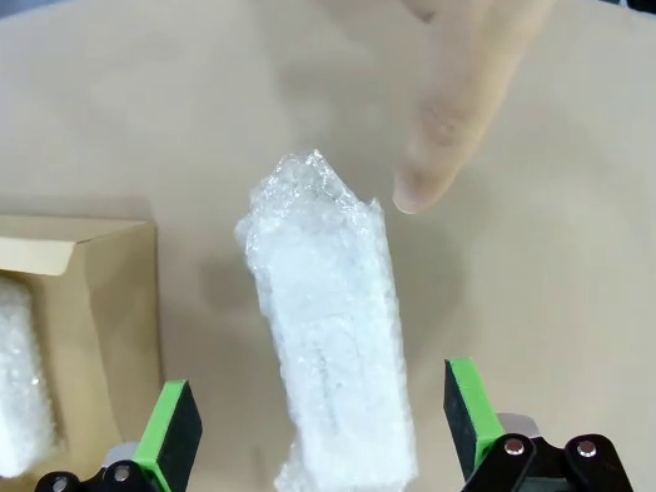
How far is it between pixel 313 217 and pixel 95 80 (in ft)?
0.612

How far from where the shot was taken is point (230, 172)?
10.27 inches

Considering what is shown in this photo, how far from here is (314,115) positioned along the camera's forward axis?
255 mm

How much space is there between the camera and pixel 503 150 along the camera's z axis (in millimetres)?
255

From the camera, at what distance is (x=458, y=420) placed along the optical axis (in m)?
0.118

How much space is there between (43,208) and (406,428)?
0.264 m

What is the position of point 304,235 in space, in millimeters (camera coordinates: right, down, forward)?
(-9, -4, 184)

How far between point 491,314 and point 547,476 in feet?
0.634

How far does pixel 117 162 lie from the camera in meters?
0.261

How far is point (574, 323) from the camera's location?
27.0 cm

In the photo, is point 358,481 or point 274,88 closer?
point 358,481

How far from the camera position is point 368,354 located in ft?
0.636

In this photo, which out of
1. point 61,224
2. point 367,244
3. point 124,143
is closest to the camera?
point 367,244

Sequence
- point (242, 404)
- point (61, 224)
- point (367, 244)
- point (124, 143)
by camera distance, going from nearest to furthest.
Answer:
point (367, 244) < point (61, 224) < point (124, 143) < point (242, 404)

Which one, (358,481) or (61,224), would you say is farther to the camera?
(61,224)

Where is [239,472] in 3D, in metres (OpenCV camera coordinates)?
(-0.062, 0.162, 0.293)

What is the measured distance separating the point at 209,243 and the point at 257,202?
93 mm

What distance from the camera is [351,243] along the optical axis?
185mm

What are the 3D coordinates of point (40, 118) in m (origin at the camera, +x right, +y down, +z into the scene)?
(-0.194, -0.088, 0.258)

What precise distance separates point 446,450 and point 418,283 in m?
0.123

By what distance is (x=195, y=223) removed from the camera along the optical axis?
26.6 centimetres

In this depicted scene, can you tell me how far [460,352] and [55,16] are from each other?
354 mm

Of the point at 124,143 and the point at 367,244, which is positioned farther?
the point at 124,143
